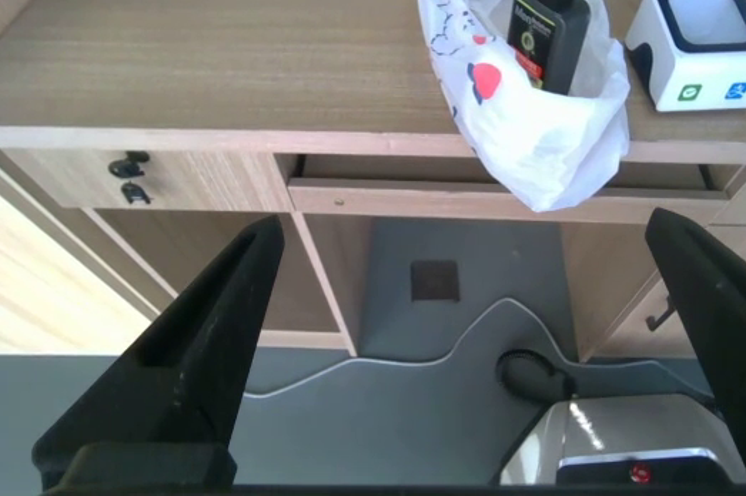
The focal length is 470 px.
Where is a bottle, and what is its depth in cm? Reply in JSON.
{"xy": [551, 12], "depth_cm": 36.8}
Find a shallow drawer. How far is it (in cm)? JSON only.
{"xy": [193, 181], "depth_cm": 51.6}
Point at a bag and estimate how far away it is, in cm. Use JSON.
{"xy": [548, 138], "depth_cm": 33.3}
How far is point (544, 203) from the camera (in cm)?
36.9
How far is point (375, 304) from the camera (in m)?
1.084
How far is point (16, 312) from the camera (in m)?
0.812
